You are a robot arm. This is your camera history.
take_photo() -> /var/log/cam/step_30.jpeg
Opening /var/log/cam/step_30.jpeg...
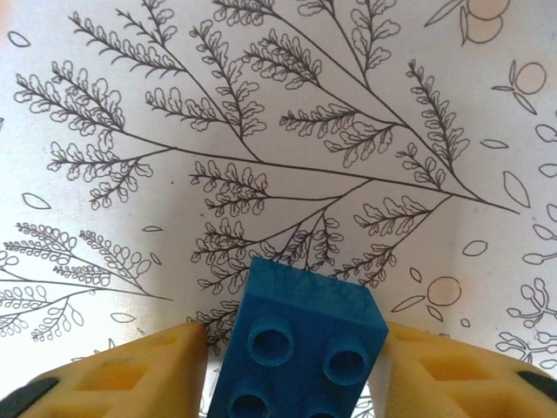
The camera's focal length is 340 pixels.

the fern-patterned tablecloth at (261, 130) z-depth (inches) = 3.1
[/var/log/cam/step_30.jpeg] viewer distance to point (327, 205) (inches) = 3.3
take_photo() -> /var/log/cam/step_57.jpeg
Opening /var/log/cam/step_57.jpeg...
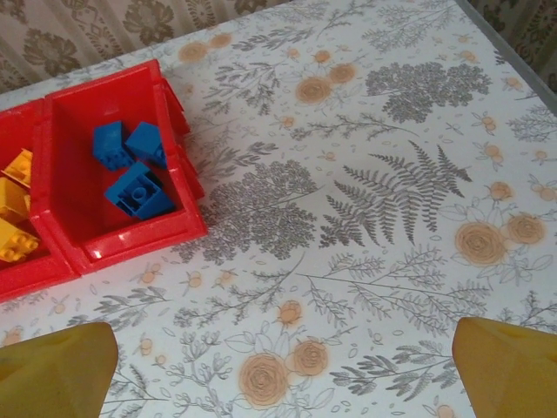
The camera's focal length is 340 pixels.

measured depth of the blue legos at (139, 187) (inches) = 12.4
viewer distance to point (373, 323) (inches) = 10.9
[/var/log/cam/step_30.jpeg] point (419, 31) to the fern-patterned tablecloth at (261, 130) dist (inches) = 1.6
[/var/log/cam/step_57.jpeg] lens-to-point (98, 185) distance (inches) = 14.4
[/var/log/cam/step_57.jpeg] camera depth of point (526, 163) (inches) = 12.5
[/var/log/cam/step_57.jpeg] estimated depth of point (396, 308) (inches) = 11.0
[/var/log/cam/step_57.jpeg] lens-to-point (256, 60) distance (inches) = 16.9
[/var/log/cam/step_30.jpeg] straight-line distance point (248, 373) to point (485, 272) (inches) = 2.6
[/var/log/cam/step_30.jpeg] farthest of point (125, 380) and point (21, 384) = point (21, 384)
